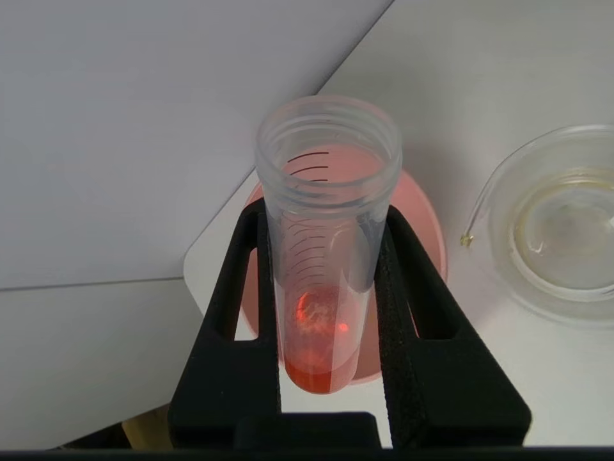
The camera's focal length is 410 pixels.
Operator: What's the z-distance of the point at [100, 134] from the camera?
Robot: 0.252m
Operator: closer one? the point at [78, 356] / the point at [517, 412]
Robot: The point at [517, 412]
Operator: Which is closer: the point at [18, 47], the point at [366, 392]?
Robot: The point at [18, 47]
